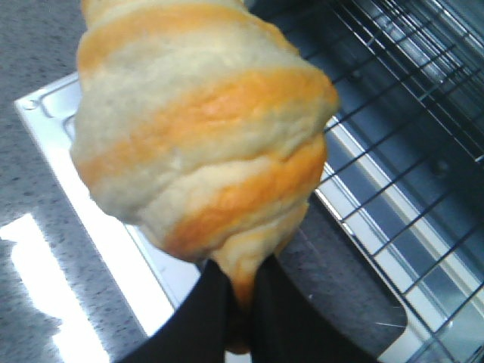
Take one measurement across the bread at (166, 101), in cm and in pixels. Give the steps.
Physical size ≈ 9.0 cm
Edge pixels: (79, 44), (309, 196)
Size in the image = √((309 - 79)² + (196 - 44)²) = 276 px
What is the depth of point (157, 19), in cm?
11.4
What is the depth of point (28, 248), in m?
0.24
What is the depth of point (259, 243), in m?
0.11
